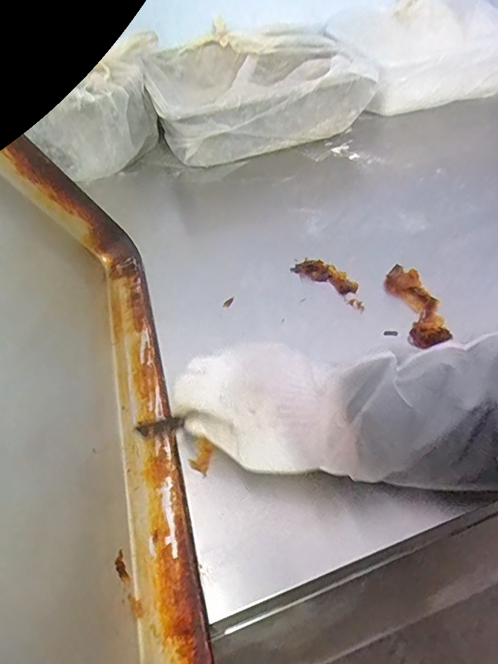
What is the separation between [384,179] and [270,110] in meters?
0.190

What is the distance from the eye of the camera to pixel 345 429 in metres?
0.321

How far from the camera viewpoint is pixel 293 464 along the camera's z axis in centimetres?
33.6

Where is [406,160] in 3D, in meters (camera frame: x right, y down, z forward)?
(0.236, -0.258, 0.686)

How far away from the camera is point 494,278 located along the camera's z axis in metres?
0.523

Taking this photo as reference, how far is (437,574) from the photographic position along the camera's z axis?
0.881 m

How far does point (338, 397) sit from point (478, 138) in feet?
1.841

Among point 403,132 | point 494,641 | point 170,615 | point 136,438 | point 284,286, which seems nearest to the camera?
point 170,615

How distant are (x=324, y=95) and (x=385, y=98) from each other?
177 mm

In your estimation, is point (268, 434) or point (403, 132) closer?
point (268, 434)

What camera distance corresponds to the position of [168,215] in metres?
0.781

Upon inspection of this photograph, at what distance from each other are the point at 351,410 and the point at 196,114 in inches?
19.01

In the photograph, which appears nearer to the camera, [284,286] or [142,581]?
[142,581]

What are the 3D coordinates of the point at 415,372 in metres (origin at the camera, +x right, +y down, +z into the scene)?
(0.119, 0.029, 0.329)

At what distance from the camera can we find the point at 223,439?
36.3 centimetres

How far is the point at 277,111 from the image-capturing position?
2.125 ft

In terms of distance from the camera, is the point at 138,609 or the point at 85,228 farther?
the point at 85,228

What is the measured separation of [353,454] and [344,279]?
0.796 feet

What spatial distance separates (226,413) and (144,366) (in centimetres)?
14.1

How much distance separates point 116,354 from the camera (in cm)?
46.9

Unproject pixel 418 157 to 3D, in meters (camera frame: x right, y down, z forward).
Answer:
(0.253, -0.260, 0.683)

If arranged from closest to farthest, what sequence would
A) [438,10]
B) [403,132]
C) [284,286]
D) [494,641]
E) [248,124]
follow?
[284,286] → [248,124] → [403,132] → [438,10] → [494,641]

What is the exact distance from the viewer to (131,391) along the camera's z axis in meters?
0.434
